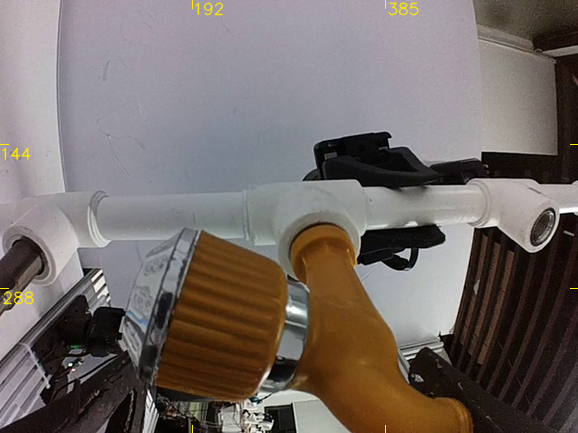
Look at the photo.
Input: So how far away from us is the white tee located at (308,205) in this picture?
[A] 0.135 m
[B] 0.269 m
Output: A
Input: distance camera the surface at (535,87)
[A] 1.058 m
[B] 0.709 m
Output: A
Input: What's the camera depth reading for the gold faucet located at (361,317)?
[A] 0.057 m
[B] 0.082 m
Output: B
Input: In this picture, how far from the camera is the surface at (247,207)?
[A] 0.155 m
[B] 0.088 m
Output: A
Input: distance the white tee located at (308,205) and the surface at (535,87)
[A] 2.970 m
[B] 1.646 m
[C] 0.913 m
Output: B
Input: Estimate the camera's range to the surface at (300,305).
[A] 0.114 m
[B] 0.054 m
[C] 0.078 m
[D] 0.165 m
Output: C
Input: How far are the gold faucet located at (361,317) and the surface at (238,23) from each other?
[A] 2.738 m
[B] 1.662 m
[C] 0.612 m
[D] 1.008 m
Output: C
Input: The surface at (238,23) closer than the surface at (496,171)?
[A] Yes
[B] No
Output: A
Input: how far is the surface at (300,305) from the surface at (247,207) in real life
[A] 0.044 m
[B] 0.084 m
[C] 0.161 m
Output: B
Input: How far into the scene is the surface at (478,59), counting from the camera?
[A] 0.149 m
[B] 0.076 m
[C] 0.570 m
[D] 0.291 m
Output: C
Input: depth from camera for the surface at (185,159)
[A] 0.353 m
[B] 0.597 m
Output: B
